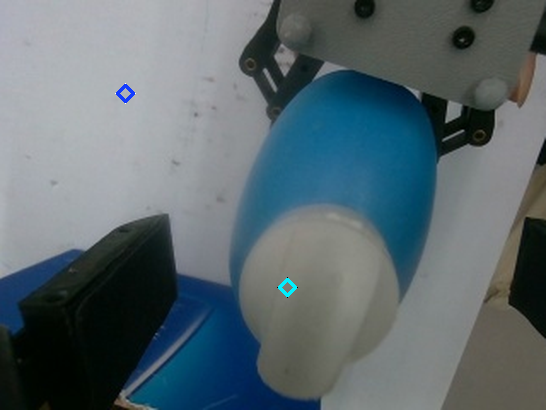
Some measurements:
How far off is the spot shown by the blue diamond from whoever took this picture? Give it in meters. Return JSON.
{"result_m": 0.33}
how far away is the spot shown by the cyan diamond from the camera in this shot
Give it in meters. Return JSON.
{"result_m": 0.08}
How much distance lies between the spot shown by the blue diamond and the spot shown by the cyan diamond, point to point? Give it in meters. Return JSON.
{"result_m": 0.31}
